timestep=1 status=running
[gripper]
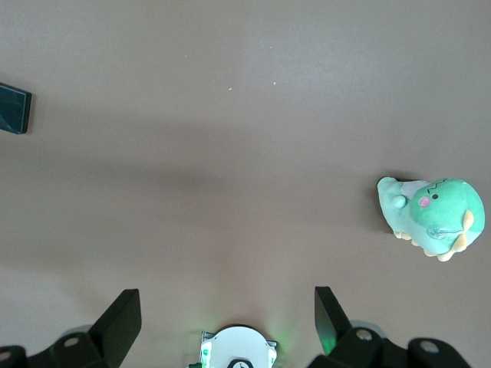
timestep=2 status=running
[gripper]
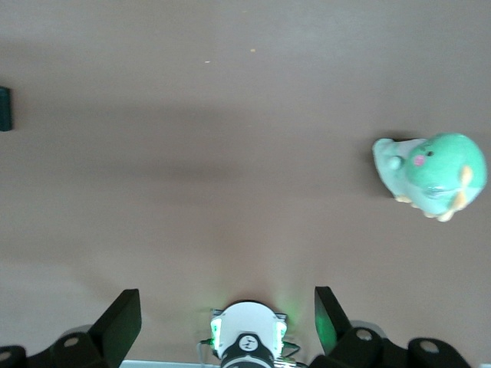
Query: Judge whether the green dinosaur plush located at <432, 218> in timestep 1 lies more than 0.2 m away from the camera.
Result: Yes
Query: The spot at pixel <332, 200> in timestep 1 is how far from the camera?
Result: 0.623 m
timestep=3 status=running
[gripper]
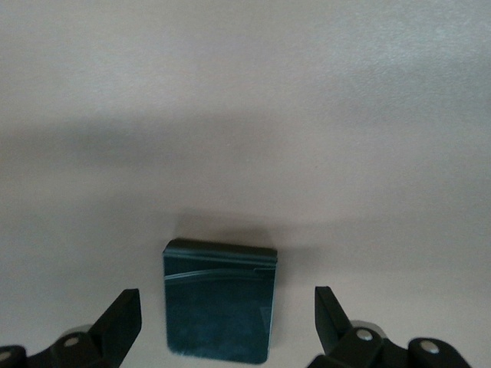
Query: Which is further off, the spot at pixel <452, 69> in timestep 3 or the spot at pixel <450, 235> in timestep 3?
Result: The spot at pixel <450, 235> in timestep 3
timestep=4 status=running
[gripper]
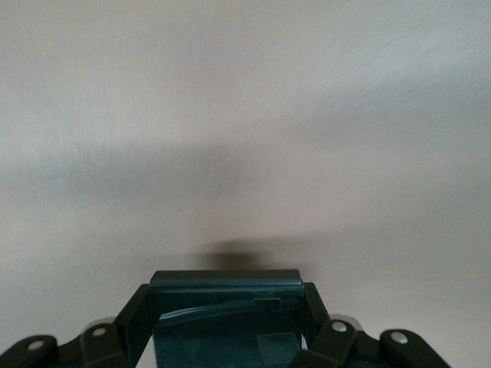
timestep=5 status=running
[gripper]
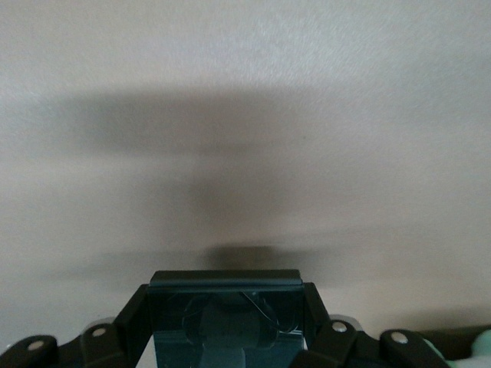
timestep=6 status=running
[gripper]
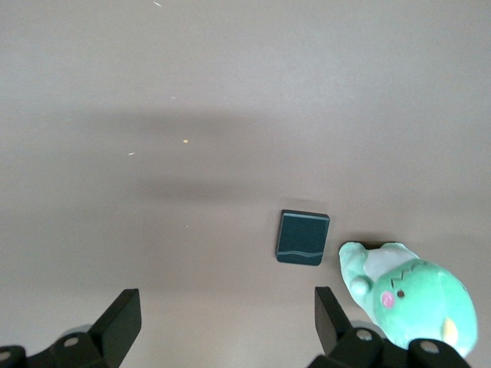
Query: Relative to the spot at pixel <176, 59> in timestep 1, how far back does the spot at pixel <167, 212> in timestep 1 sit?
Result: 0.094 m
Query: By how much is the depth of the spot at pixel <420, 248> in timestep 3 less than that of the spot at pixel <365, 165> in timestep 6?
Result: 0.250 m
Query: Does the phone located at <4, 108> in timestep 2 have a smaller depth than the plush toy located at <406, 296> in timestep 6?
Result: No
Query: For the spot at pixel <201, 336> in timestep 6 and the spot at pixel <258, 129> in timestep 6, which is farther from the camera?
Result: The spot at pixel <201, 336> in timestep 6
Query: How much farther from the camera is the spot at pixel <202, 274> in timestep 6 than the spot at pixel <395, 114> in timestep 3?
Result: 0.326 m
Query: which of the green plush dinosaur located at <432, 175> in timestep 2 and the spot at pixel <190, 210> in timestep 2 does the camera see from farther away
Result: The spot at pixel <190, 210> in timestep 2
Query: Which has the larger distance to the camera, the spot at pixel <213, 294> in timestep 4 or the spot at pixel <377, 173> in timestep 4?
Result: The spot at pixel <377, 173> in timestep 4
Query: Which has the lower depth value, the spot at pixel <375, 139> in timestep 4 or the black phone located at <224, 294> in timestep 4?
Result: The black phone located at <224, 294> in timestep 4
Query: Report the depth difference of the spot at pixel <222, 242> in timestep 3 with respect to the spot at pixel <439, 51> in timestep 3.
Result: 0.043 m
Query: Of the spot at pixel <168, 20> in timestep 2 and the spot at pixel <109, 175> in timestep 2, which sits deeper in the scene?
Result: The spot at pixel <109, 175> in timestep 2
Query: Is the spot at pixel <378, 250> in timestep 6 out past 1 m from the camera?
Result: No
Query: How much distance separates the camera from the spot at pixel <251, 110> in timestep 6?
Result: 0.414 m
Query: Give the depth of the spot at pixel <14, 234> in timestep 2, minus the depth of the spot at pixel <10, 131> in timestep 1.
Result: 0.111 m
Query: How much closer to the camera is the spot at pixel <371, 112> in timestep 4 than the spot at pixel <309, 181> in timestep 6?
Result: 0.277 m
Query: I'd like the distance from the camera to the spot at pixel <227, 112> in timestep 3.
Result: 0.171 m
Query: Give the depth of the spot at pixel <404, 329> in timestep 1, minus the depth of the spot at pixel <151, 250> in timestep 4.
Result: 0.538 m
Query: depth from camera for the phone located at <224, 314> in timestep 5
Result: 0.135 m
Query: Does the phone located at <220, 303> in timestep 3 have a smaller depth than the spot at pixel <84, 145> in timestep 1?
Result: Yes
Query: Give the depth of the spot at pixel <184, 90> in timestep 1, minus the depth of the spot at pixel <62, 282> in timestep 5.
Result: 0.377 m
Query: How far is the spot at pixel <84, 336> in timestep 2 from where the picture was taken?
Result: 0.107 m
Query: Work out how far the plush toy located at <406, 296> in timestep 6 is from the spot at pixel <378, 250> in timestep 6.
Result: 0.113 m
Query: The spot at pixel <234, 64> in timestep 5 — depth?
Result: 0.143 m
